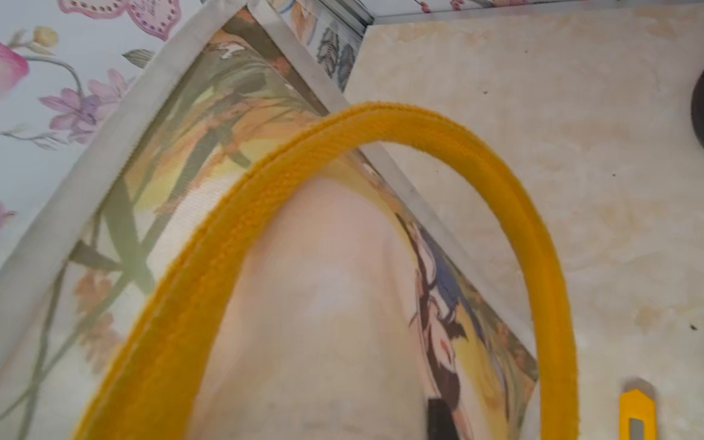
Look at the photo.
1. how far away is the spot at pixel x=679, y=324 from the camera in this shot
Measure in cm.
26.6 cm, roughly.
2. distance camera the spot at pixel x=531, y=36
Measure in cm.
Roughly 41.1 cm from the viewpoint.
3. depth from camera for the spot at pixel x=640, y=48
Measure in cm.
About 32.7 cm.
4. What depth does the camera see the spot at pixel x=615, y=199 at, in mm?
It's 316 mm away.
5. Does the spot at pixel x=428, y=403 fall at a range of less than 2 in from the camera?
no
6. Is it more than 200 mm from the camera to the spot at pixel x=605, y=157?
yes
